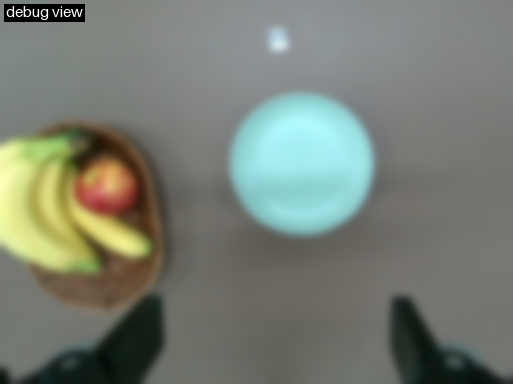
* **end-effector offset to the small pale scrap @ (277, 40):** Left: 2.4 centimeters, up: 19.4 centimeters and forward: 38.7 centimeters.
